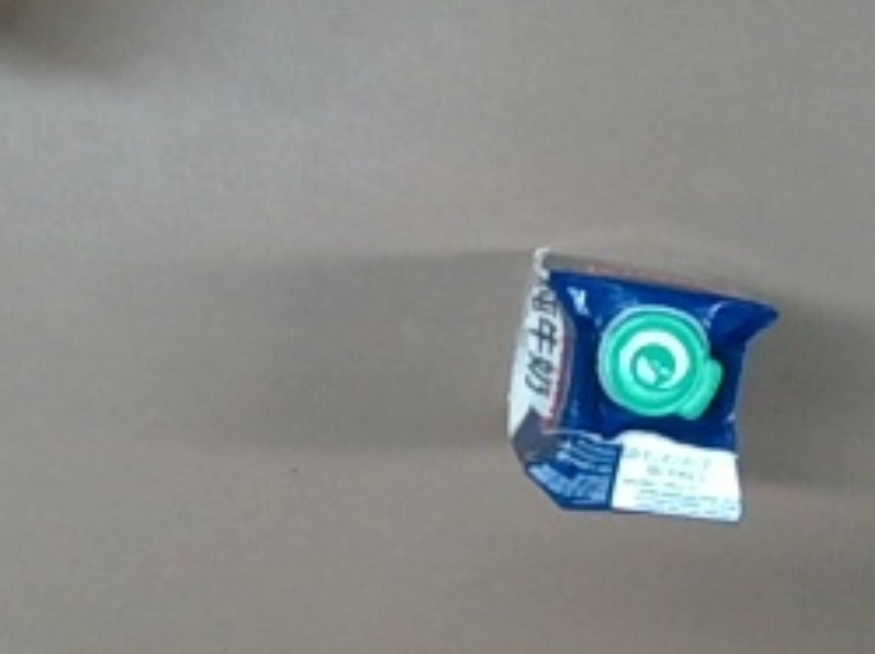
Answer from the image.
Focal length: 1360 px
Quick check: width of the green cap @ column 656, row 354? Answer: 3.8 cm
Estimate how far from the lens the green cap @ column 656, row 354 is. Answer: 45.3 cm
